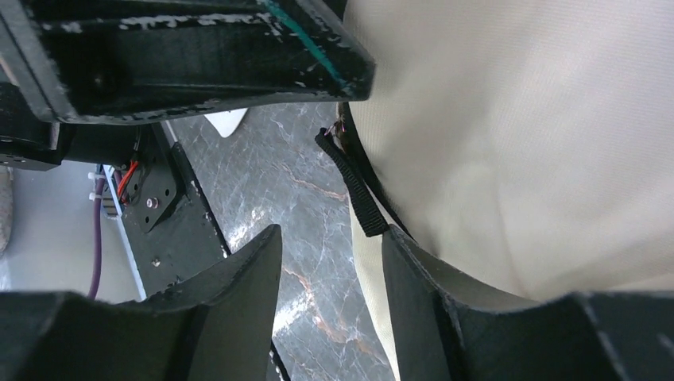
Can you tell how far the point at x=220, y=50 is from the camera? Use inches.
3.5

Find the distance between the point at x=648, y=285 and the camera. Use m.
0.113

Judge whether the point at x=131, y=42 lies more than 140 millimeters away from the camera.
No

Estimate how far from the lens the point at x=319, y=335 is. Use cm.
21.6

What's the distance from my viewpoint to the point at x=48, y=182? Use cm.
48.5

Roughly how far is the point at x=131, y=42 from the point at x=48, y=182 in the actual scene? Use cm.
53.8

